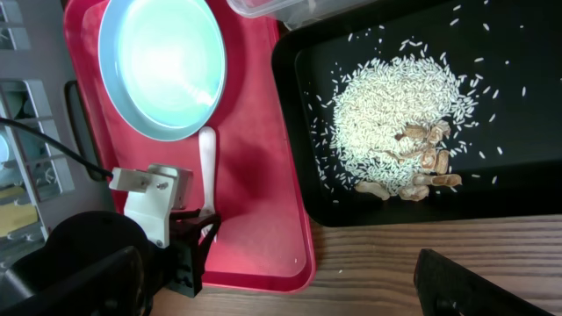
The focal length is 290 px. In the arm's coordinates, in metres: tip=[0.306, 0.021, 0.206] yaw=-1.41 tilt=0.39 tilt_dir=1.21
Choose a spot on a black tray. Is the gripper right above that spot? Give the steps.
Black tray: at (523, 130)
Going straight down, the gripper lands at: (349, 145)
Offset right in the image ≈ 0.141 m
Offset up in the image ≈ 0.024 m
Image right, in the arm's axes = (cos(yaw), sin(yaw)) = (cos(-1.41), sin(-1.41)) = (0.160, -0.987)
Image up, in the arm's axes = (-sin(yaw), cos(yaw)) = (0.987, 0.160)
Move = offset right × image right + offset up × image up = 0.141 × (0.160, -0.987) + 0.024 × (0.987, 0.160) = (0.046, -0.135) m
Target = tip + move = (0.306, 0.021) + (0.046, -0.135) = (0.352, -0.114) m
Length of the move = √(0.046² + (-0.135)²) = 0.143 m
Lined up (within 0.02 m)? 0.143 ≥ 0.02, so no
